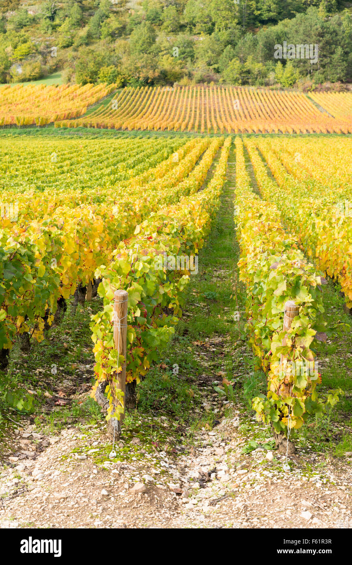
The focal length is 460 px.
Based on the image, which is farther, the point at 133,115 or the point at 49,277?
the point at 133,115

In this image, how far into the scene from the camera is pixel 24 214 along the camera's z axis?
825 centimetres

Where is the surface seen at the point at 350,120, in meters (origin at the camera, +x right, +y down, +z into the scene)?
(22.44, -20.90, 59.09)

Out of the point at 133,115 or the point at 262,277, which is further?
the point at 133,115

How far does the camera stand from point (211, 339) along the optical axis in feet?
23.7

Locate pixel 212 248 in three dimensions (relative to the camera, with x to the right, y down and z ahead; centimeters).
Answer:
(99, -90, 1230)

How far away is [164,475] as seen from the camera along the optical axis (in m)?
3.96

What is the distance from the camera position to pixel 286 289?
4.25 meters

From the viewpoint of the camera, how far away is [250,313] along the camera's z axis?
6.26 metres

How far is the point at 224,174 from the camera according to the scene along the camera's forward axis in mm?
22688

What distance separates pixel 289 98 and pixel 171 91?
19.0m

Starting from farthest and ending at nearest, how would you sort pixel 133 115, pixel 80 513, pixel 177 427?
pixel 133 115
pixel 177 427
pixel 80 513

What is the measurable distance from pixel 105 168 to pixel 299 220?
1715 centimetres

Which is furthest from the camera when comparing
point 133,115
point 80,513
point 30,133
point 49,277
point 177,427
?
point 133,115

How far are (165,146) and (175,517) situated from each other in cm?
3575

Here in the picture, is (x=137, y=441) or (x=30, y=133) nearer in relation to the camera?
(x=137, y=441)

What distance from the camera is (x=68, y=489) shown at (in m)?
3.61

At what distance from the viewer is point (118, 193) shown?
1177cm

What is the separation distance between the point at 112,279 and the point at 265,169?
21132mm

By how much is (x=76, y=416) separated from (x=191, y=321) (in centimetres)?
321

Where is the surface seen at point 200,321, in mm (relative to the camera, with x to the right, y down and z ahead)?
(417, 653, 7727)

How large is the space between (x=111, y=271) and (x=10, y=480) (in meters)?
2.03

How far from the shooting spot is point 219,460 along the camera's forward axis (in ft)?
14.3
